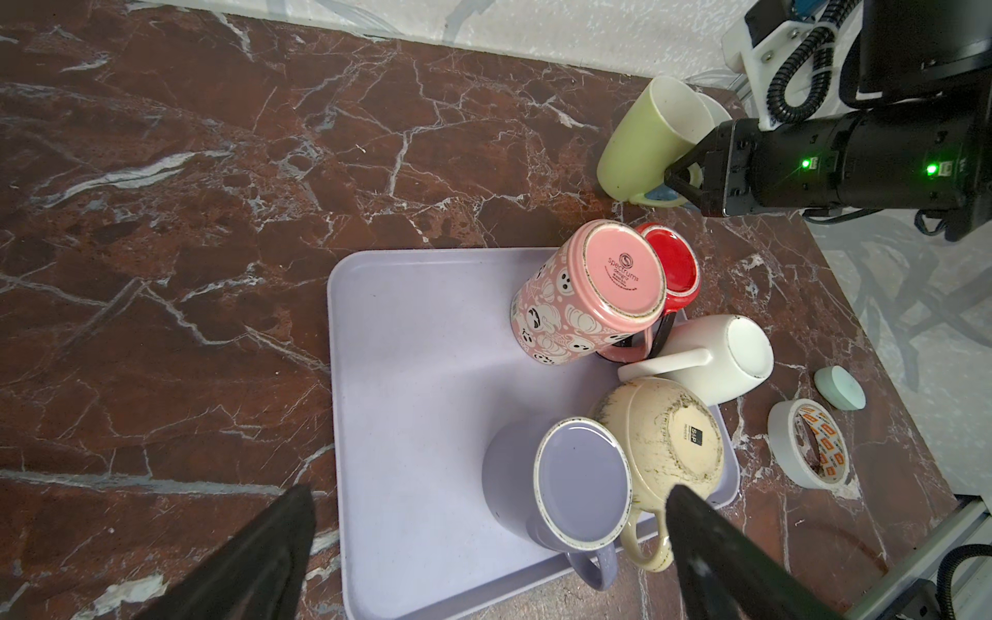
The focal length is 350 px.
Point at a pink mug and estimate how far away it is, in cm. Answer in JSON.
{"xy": [590, 300], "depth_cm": 23.9}
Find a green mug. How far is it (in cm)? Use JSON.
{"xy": [638, 145], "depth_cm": 35.4}
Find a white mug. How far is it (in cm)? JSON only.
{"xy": [719, 365], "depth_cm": 29.0}
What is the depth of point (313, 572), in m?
0.23
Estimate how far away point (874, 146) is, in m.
0.20
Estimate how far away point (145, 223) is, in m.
0.27
